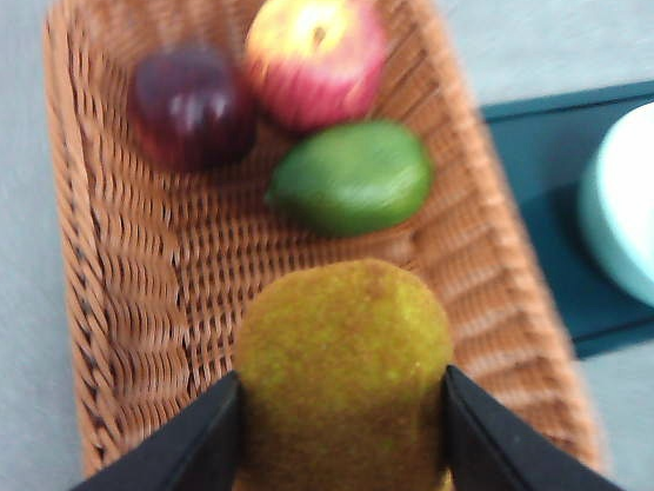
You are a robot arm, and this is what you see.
> Roughly how far is the spot at pixel x=214, y=466 from the red apple at pixel x=315, y=52 in the actual scene?
Measured in 3D, the distance from the spot at pixel x=214, y=466 to the red apple at pixel x=315, y=52 is 20.2 cm.
> How much farther from the camera is the woven brown wicker basket at pixel x=112, y=325 than the spot at pixel x=214, y=466?
The range offset of the woven brown wicker basket at pixel x=112, y=325 beyond the spot at pixel x=214, y=466 is 12.4 cm.
> Estimate the real-world distance between the spot at pixel x=328, y=460 and the golden fruit at pixel x=345, y=397.
The distance from the spot at pixel x=328, y=460 to the golden fruit at pixel x=345, y=397 is 1.2 cm.
> Estimate how far from the lens the green oval fruit at pixel x=352, y=176 is.
In this image, the depth of the green oval fruit at pixel x=352, y=176 is roughly 25.1 cm.
> Compute the depth of the red apple at pixel x=315, y=52 in camera coordinates.
By my estimate, the red apple at pixel x=315, y=52 is 25.1 cm from the camera.
> From the camera's viewpoint, is the golden fruit at pixel x=345, y=397 closer in than the dark purple round fruit at pixel x=192, y=104?
yep
